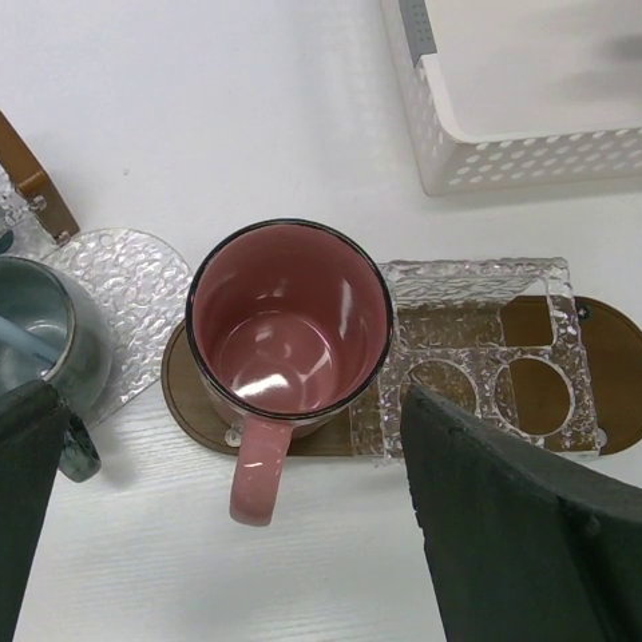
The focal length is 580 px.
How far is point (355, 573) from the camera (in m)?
0.347
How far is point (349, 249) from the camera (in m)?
0.250
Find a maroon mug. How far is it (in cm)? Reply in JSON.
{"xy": [288, 313], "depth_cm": 34.2}
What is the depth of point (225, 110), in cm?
43.5
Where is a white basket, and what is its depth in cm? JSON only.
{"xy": [559, 90], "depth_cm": 44.2}
